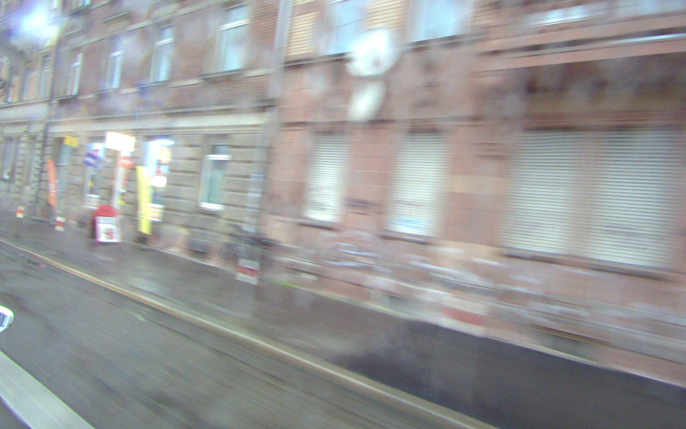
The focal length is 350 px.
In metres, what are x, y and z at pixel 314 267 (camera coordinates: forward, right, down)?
(7.37, -0.62, 0.88)

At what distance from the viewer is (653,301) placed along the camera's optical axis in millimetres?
4753

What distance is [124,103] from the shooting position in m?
12.1

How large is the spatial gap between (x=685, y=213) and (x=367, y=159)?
4828mm

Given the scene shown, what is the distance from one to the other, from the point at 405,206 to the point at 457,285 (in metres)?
1.79

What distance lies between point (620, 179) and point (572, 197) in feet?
2.12

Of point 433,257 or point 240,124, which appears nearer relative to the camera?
point 433,257

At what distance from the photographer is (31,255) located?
776 centimetres

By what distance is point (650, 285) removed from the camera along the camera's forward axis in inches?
188

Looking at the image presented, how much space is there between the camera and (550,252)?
18.3 feet

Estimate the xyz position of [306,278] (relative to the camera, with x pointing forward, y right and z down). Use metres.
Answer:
(7.52, -0.81, 1.11)

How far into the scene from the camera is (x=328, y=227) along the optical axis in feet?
24.4

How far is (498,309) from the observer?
5555 mm

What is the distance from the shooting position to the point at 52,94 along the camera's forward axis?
15.2m

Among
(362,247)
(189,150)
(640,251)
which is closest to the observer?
(640,251)

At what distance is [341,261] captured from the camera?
281 inches

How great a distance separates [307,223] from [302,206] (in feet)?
1.59

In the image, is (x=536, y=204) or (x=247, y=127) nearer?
(x=536, y=204)

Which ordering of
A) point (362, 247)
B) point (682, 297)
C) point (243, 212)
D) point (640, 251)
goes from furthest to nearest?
point (243, 212) → point (362, 247) → point (640, 251) → point (682, 297)

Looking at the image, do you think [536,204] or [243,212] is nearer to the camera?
[536,204]

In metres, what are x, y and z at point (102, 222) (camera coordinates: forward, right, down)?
(10.10, -6.93, -0.03)

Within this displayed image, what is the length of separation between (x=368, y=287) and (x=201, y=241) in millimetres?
5040

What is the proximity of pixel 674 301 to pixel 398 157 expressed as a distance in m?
4.62
